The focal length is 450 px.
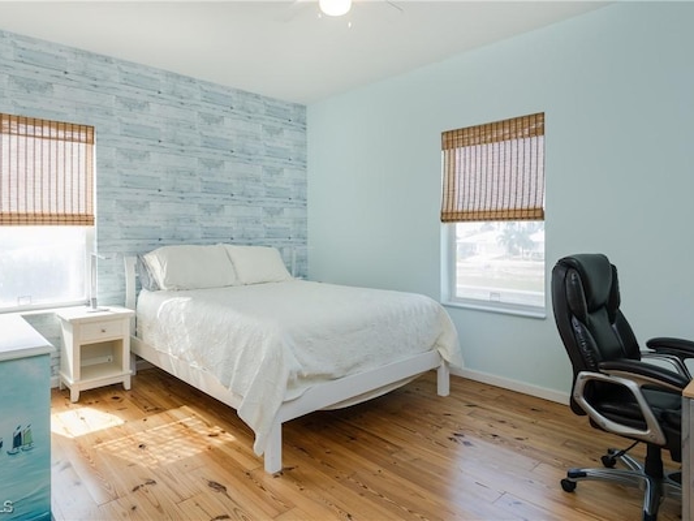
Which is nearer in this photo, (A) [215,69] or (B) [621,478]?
(B) [621,478]

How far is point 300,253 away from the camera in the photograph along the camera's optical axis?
16.5 feet

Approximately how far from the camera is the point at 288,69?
3911 mm

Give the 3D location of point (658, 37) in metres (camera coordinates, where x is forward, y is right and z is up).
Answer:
(2.66, 1.83, 1.32)

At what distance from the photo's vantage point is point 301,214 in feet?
16.5

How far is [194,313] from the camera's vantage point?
2.92 metres

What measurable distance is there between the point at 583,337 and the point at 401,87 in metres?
2.88

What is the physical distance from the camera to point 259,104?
15.1 feet

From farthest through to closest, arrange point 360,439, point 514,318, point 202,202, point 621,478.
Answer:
point 202,202
point 514,318
point 360,439
point 621,478

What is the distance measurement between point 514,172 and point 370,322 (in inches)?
63.8

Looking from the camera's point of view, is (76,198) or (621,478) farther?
(76,198)

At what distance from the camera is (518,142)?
3308 mm

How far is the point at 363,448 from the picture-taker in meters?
2.49

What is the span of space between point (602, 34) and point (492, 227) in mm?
1446

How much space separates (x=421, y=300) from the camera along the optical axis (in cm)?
315

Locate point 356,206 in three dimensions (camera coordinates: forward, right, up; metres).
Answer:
(4.49, 0.09, 0.54)

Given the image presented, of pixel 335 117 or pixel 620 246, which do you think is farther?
pixel 335 117

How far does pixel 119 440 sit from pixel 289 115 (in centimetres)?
356

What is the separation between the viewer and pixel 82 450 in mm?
2445

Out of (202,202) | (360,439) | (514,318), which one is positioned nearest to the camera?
(360,439)

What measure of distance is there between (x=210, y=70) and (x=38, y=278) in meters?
2.19

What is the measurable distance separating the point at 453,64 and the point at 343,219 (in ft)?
5.83

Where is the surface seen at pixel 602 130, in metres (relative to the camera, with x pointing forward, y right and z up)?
(2.90, 1.64, 0.83)
